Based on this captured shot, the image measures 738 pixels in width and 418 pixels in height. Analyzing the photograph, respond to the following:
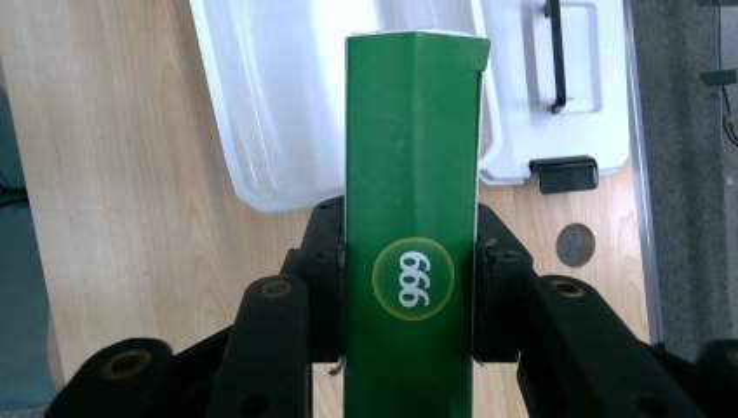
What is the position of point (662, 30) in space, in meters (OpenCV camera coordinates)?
(0.875, -0.530, 1.118)

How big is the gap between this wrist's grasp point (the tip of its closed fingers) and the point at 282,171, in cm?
25.6

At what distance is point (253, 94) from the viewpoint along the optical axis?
341 mm

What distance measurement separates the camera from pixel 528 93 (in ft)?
1.199

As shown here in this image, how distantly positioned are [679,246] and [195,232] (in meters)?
1.391

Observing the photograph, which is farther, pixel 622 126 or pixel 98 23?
pixel 622 126

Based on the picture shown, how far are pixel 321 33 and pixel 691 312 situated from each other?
4.841 feet

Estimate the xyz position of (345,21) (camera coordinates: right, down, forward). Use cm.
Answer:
(-2.1, -17.5, 35.4)

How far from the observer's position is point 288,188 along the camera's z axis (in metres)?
0.350

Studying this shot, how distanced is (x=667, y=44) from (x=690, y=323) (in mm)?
878

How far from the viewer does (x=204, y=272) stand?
34.3 centimetres

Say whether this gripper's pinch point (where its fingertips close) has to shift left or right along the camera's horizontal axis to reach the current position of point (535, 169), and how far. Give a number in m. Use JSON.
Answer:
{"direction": "right", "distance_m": 0.153}

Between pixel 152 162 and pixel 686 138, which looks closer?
pixel 152 162

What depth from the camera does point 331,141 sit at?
35.7 cm

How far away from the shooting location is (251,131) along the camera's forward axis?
1.121 feet

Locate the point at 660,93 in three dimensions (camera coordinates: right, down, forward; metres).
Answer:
(0.875, -0.345, 1.123)

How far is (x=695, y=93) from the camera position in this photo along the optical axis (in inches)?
45.26

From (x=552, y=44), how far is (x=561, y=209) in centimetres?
17.1

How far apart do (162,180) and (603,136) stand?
1.401ft

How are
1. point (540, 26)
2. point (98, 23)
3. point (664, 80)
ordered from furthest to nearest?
1. point (664, 80)
2. point (540, 26)
3. point (98, 23)

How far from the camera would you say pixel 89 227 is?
0.323 meters

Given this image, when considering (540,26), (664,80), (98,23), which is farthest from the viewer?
(664,80)

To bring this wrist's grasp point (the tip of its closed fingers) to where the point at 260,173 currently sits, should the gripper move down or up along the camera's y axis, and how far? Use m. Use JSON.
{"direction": "up", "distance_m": 0.039}

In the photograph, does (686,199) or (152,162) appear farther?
(686,199)

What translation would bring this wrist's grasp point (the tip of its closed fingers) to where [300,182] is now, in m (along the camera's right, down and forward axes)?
(-0.072, -0.031, 0.240)

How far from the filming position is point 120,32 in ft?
1.058

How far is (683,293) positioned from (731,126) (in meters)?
0.553
